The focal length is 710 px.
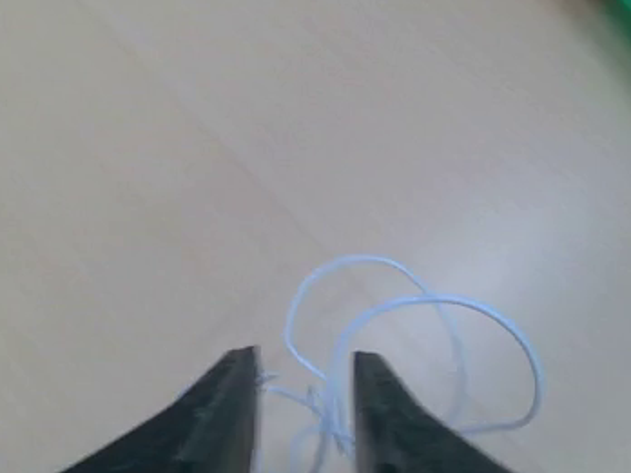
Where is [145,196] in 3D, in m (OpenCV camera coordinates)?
(-0.076, -0.018, 0.324)

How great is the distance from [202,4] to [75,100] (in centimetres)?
8.2

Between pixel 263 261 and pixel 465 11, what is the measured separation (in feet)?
0.58

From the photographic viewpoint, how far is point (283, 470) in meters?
0.28

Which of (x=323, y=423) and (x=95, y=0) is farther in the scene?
(x=95, y=0)

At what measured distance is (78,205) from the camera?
12.59 inches

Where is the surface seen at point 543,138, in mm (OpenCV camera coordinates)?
(112, -48, 351)

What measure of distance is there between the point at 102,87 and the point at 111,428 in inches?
6.40

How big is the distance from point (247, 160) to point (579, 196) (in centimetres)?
15.9

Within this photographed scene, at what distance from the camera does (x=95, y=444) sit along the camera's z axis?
0.911ft

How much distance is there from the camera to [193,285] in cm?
30.8

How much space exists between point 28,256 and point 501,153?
0.22 meters

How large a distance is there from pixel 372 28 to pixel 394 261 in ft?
0.42

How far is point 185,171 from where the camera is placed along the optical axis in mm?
330

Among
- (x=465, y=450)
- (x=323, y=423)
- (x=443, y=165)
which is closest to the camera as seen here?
(x=465, y=450)

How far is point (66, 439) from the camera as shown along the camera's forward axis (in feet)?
0.91

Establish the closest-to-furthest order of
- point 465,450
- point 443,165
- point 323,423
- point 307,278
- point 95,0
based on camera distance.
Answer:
point 465,450 → point 323,423 → point 307,278 → point 443,165 → point 95,0

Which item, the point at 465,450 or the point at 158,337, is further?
the point at 158,337

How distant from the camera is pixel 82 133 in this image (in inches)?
13.19

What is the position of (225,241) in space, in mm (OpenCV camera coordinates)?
(-40, 3, 317)

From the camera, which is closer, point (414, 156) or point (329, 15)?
point (414, 156)

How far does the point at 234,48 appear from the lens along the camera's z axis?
36.0 cm

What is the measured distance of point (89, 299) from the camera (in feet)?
0.99
